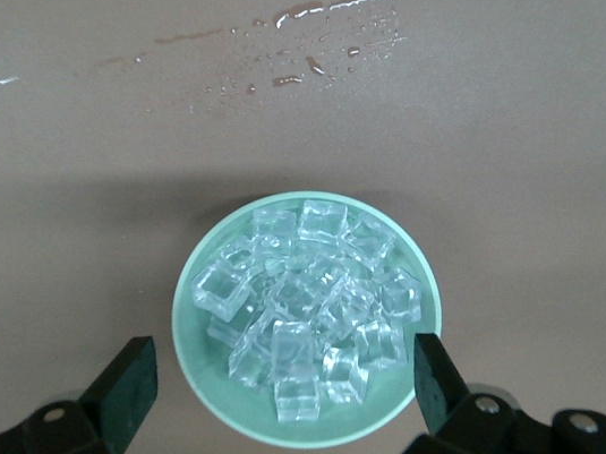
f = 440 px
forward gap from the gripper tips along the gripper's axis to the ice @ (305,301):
7.3 cm
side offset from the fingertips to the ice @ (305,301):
0.7 cm right
